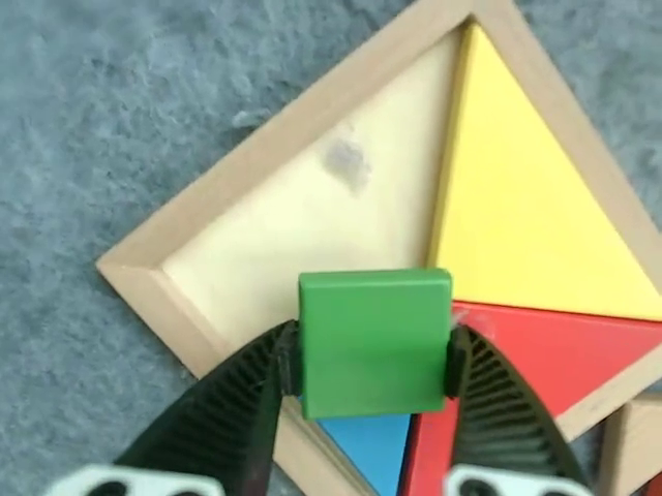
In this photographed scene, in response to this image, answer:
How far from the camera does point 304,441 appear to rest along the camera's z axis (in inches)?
5.08

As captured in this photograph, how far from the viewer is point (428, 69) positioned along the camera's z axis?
11.9cm

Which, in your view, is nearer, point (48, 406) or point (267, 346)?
point (267, 346)

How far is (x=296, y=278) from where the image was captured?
128mm

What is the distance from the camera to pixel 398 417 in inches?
5.03

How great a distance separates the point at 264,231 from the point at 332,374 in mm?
42

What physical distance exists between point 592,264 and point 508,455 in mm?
65

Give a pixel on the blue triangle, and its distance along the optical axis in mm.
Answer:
[363, 439], 128 mm

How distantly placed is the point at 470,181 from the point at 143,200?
0.280 ft

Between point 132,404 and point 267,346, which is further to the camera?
point 132,404

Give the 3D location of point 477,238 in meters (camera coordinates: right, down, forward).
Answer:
(0.034, -0.003, 0.120)

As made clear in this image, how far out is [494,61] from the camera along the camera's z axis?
0.113m

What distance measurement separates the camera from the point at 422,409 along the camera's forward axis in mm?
112

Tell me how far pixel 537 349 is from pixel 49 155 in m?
0.138

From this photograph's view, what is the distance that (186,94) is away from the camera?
12.0 centimetres

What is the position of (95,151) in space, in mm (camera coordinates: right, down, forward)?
(-64, -25, 121)

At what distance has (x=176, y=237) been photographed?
118 millimetres

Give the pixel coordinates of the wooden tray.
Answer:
[295, 145]
